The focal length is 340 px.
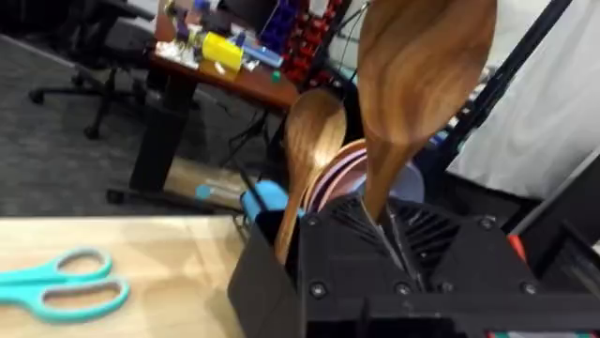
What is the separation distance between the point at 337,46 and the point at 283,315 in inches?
94.37

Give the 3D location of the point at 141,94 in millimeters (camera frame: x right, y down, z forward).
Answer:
(-1148, -573, 2508)

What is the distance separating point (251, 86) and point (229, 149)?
1.19 m

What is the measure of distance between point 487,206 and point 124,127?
2.26 m

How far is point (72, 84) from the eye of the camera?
2318 millimetres

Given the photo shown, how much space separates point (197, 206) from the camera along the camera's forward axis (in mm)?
1805

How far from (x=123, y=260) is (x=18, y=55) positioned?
273.5cm

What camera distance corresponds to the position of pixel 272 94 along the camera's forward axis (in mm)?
1558

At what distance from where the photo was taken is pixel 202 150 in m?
2.46

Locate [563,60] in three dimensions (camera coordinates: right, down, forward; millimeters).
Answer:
(1093, -458, 1398)

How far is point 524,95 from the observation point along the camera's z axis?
4.678ft

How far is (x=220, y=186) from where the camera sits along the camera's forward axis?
1.93 m

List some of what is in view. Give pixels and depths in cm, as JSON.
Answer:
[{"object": "brown wooden spoon", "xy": [422, 85], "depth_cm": 16.4}]

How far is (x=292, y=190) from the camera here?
0.32 m

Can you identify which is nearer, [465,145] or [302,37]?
[465,145]

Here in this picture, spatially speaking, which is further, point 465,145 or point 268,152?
point 268,152

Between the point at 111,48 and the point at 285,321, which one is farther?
the point at 111,48

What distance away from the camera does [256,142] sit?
2909 millimetres
